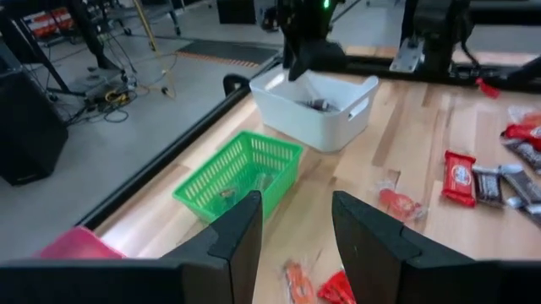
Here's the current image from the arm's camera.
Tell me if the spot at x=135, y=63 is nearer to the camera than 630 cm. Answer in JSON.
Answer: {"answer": true}
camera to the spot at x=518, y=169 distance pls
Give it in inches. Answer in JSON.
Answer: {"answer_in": 13.9}
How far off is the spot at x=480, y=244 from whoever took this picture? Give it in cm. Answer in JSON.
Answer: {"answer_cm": 29.8}
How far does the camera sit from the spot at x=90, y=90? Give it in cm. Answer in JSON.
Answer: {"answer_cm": 277.7}
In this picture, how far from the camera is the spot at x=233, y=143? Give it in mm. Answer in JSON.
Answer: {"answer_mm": 417}
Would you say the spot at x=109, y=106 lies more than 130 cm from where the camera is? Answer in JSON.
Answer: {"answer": true}
